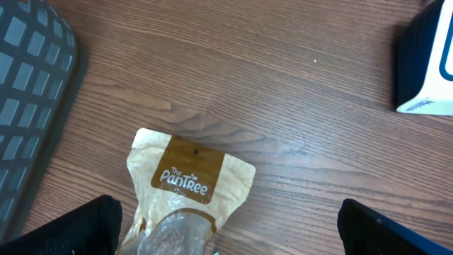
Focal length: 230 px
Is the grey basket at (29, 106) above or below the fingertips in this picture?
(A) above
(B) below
(A)

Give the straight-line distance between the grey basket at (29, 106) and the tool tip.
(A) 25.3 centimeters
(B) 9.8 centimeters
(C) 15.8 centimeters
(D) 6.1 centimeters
(A)

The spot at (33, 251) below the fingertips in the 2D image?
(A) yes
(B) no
(A)

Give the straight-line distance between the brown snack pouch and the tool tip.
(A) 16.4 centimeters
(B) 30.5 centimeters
(A)

